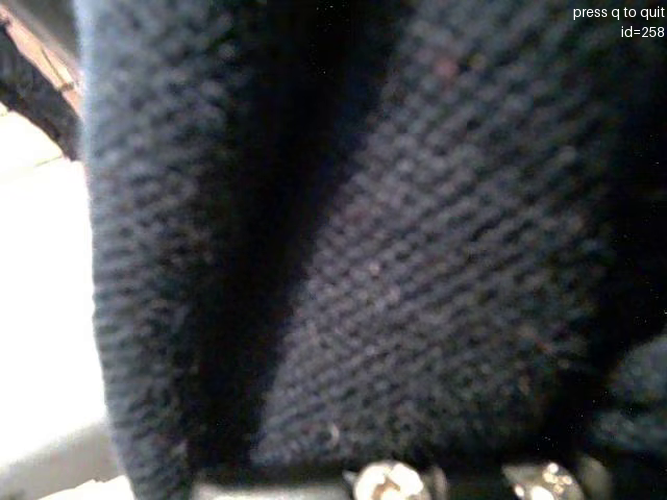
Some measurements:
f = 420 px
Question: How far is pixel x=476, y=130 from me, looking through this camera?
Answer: 5.2 cm, roughly.

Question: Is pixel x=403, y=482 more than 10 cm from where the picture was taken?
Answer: No

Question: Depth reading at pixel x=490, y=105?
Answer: That's 5.1 cm.

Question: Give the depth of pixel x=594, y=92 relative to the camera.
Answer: It's 4.8 cm away.

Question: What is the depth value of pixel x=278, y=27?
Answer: About 5.2 cm from the camera.

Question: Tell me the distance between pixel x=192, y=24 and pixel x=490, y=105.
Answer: About 3.7 cm.

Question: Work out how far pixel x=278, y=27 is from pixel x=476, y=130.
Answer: Close to 2.8 cm.

